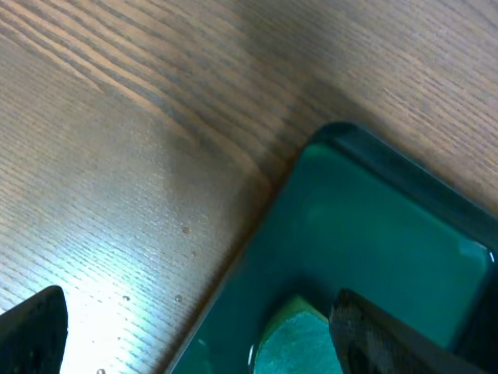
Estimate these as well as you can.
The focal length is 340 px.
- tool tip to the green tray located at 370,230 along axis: 5.5 in
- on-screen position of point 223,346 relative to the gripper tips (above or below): below
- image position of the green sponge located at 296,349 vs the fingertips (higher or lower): lower
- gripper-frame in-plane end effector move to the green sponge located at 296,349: right 2.5 in / down 4.6 in
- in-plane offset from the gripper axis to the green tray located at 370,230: right 5.0 in / down 2.7 in
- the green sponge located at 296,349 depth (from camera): 8.5 in
